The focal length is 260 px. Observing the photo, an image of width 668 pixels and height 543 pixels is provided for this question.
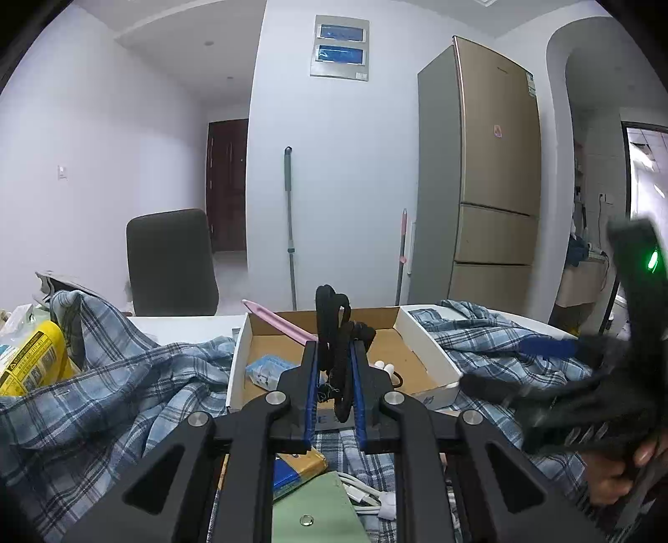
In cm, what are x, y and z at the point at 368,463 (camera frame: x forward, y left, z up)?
(18.5, -3.1, -16.1)

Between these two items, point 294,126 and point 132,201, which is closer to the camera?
point 294,126

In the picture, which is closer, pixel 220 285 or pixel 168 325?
pixel 168 325

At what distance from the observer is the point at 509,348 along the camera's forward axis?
0.313 metres

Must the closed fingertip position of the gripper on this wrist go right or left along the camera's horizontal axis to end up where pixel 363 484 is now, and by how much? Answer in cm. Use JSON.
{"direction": "right", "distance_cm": 2.4}

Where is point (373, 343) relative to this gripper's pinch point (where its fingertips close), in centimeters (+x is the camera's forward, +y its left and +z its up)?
(24.1, -5.9, -5.7)

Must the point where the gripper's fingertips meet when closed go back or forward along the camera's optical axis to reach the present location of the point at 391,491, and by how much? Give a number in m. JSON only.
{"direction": "forward", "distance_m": 0.023}

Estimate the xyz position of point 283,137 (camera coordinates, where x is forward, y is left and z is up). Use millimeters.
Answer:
(1196, 266, 771)

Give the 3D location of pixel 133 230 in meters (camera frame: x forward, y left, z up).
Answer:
(0.723, 0.741, 0.190)

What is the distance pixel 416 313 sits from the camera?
19.03 inches

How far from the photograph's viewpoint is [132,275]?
80.7 centimetres

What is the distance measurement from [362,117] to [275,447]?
1.494m

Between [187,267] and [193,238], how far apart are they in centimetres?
12.4

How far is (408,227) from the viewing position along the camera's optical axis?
1433 mm

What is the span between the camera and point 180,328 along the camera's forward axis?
0.385 m

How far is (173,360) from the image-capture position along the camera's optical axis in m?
0.235

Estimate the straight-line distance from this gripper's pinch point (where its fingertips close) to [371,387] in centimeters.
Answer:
5.1

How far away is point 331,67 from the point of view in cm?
107.2

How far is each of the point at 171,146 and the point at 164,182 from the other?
1.538 ft

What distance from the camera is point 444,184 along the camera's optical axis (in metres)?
1.041

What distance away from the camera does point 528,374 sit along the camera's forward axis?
0.284 meters

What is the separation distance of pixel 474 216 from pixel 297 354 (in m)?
0.951

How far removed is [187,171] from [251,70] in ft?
5.179

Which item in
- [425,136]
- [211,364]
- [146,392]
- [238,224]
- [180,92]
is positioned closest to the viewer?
[146,392]

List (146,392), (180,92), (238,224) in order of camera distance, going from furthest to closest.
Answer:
1. (238,224)
2. (180,92)
3. (146,392)

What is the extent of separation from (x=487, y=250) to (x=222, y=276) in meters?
2.882
